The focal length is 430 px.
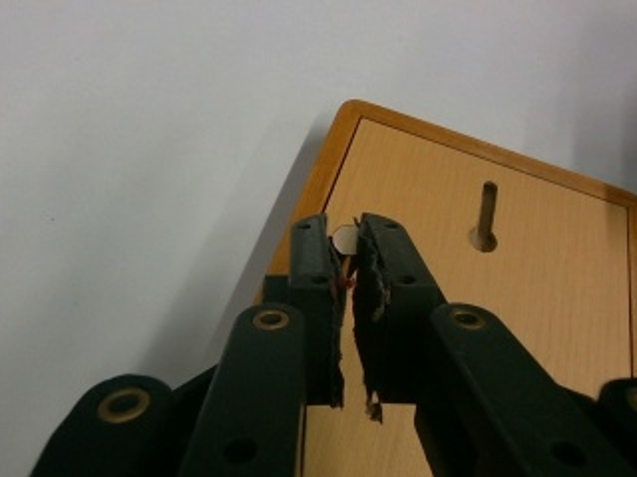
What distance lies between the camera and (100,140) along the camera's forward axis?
15.5 cm

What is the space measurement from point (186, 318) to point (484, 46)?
213 millimetres

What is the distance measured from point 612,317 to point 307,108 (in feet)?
0.453

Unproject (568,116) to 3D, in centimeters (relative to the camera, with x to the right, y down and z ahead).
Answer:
(13.3, -6.5, 23.4)

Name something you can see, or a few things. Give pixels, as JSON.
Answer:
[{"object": "thin pale wooden peg", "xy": [343, 239]}]

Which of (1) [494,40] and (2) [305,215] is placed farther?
(1) [494,40]

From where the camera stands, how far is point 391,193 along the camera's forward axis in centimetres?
15.4

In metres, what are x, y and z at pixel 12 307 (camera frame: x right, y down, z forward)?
(-0.091, 0.021, 0.125)

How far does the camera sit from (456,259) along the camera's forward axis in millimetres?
148

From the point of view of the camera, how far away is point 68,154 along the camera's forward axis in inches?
5.88

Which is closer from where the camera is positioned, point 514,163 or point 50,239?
point 50,239

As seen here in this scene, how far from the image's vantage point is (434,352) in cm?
6.6

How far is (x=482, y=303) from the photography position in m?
0.140

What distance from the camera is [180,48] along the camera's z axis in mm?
183

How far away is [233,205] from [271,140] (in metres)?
0.035

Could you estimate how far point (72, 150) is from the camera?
15.1 centimetres

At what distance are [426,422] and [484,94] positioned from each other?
19.5 cm

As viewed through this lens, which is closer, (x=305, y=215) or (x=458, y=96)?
(x=305, y=215)
